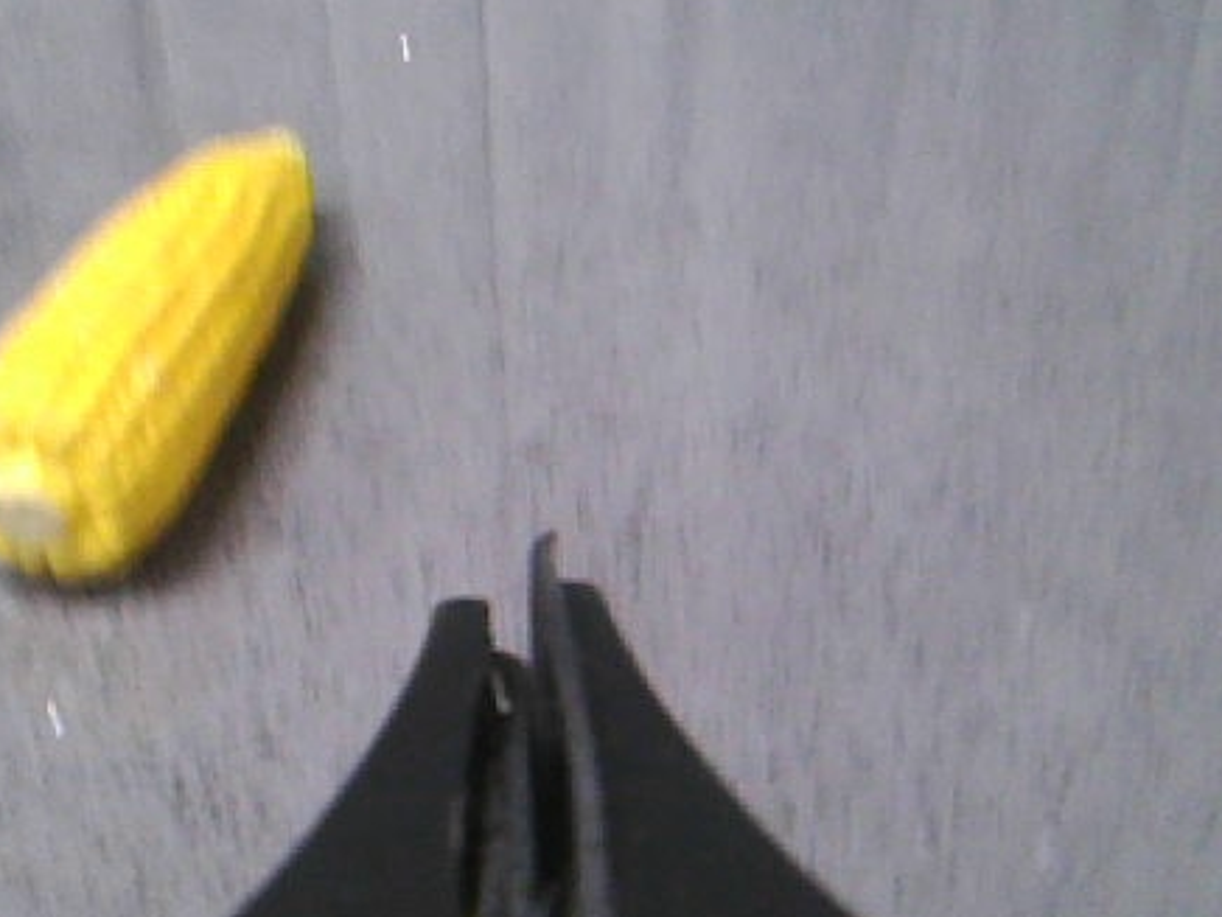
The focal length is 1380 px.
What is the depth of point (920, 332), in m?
0.371
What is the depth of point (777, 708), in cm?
25.6
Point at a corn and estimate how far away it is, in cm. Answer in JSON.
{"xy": [85, 424], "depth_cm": 27.6}
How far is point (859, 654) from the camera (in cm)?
26.8
